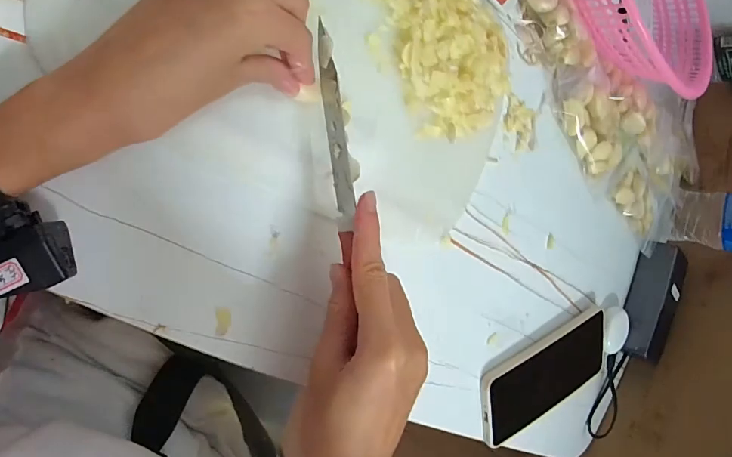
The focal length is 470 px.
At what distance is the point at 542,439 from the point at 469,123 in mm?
359

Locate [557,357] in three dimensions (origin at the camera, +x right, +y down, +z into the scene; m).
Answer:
(0.233, 0.145, 0.505)

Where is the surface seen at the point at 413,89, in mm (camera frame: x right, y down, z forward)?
(33, -91, 294)

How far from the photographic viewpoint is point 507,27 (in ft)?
1.130

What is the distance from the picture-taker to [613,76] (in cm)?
39.3

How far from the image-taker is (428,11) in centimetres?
28.9

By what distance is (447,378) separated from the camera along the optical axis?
0.343 meters

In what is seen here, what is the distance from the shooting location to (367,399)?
0.694 feet

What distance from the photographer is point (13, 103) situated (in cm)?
15.2

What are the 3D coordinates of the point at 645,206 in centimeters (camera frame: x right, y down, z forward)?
(29.9, -3.1, 42.8)

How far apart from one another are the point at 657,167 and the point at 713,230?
0.097m

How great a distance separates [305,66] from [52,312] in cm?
29.0

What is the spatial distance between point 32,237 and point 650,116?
0.498 m

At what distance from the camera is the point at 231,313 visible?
25.4cm

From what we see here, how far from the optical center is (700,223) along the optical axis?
0.440 meters

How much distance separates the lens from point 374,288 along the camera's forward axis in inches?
8.76
